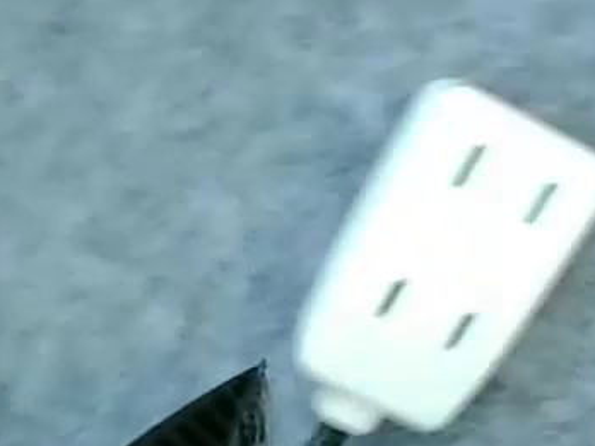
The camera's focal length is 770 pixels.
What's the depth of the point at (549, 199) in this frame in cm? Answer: 12 centimeters
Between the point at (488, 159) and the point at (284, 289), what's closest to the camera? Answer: The point at (488, 159)
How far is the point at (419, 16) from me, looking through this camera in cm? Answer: 12 centimeters
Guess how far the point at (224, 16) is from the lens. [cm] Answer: 13 centimeters
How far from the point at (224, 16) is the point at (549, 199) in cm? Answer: 6 centimeters
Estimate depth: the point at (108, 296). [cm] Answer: 15 centimeters
